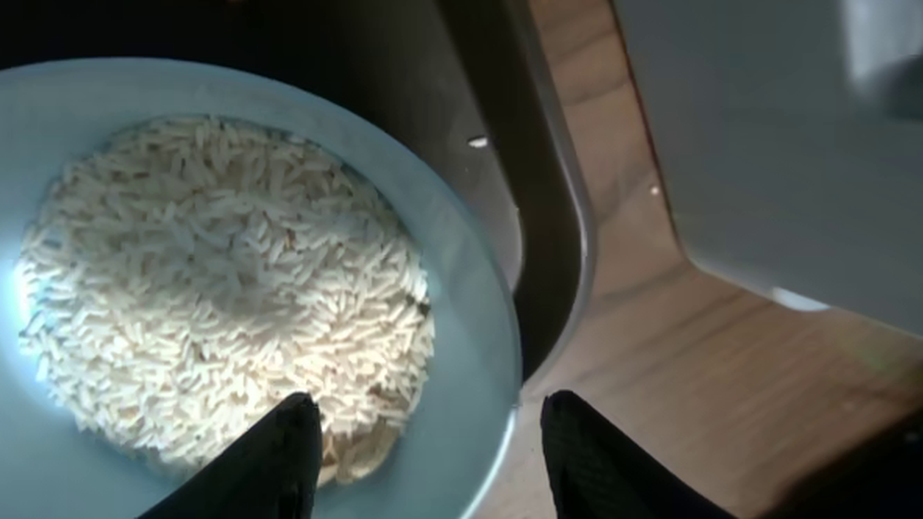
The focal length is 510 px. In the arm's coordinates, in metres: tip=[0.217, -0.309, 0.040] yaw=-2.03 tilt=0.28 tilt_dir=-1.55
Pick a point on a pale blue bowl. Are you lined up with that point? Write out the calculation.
Pale blue bowl: at (461, 324)
Going straight down, the gripper lands at: (393, 343)
Error right in the picture ≈ 0.013 m
Error up in the picture ≈ 0.010 m
Picture right, in the arm's axes = (cos(yaw), sin(yaw)) = (cos(-2.03), sin(-2.03)) = (-0.443, -0.896)
Picture up, in the arm's axes = (-sin(yaw), cos(yaw)) = (0.896, -0.443)
Move = error right × picture right + error up × picture up = 0.013 × (-0.443, -0.896) + 0.010 × (0.896, -0.443) = (0.003, -0.016) m
Goal = tip + move = (0.217, -0.309) + (0.003, -0.016) = (0.220, -0.325) m
Distance to move = √(0.003² + (-0.016)²) = 0.016 m
Lined up (within 0.02 m)? 0.016 < 0.02, so yes
